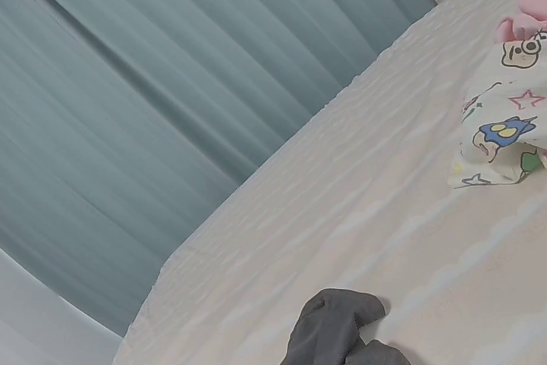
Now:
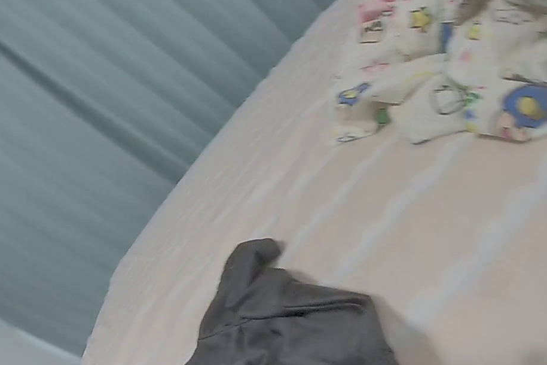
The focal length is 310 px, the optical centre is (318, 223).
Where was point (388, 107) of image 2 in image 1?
[546, 155]
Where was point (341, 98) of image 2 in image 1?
[489, 134]
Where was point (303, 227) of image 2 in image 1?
[418, 289]
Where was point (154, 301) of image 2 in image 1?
[207, 317]
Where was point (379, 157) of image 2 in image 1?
[527, 217]
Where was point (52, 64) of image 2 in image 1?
[129, 49]
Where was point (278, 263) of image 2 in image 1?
[380, 331]
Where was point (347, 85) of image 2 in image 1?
[491, 116]
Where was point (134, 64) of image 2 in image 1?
[211, 58]
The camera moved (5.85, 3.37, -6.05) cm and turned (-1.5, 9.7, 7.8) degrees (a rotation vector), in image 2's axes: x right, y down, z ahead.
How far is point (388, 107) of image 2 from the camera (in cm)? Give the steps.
Match in image 1: (546, 155)
Lens distortion: too large to triangulate
Estimated depth ≈ 28.0 cm
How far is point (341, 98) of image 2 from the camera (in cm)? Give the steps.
Match in image 1: (489, 134)
Lens distortion: too large to triangulate
Estimated depth ≈ 29.2 cm
